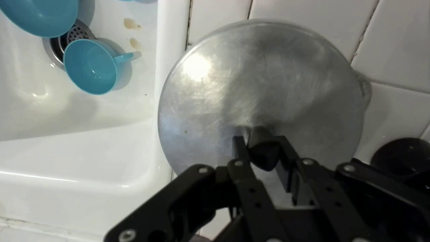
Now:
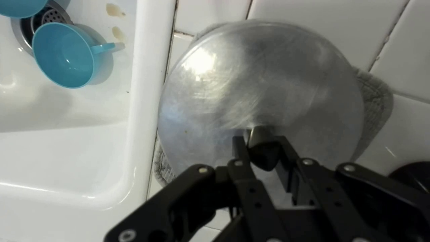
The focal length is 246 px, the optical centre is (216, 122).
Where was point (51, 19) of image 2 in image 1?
[75, 35]
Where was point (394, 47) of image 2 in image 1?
[368, 44]
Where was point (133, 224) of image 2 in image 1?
on the gripper
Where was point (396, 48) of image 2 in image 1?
[370, 45]
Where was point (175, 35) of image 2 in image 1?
[188, 47]
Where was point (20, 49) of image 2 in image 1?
[52, 65]
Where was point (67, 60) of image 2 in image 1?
[93, 71]
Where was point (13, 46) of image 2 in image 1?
[46, 62]
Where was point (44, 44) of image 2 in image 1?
[73, 58]
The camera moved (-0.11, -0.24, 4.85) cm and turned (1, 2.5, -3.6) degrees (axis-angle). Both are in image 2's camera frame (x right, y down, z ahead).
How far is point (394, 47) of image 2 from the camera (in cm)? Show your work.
Match in image 1: (368, 44)
Lens distortion: small
With the camera's turn undone = (368, 44) rotated by (-1, -2.5, 3.6) degrees = (357, 60)
Parallax in x = 357 - 394 = -37 px
Pixels from centre = 357 - 216 = 141 px
Depth = (focal length · move right - pixels from centre · move ahead) / parallax = (246 · (-0.11) - 141 · 4.85) / (-37) = (-27.06 - 683.85) / (-37) = -710.91 / (-37) = 19.2 cm
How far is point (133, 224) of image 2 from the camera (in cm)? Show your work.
Match in image 1: it moves with the camera, so can't triangulate
Depth by eye ≈ 8.6 cm
